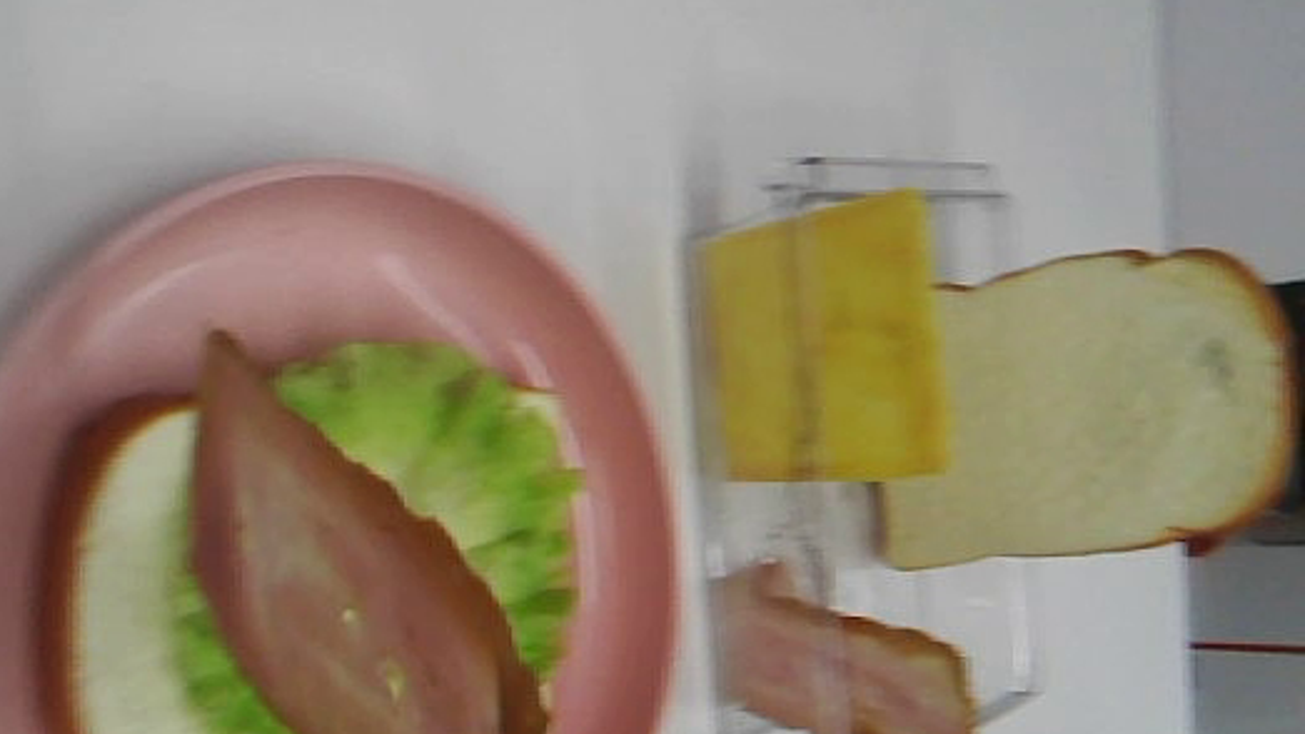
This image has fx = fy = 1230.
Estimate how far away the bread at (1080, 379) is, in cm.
41.7
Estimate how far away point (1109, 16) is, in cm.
63.0
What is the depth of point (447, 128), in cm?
34.1
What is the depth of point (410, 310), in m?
0.32
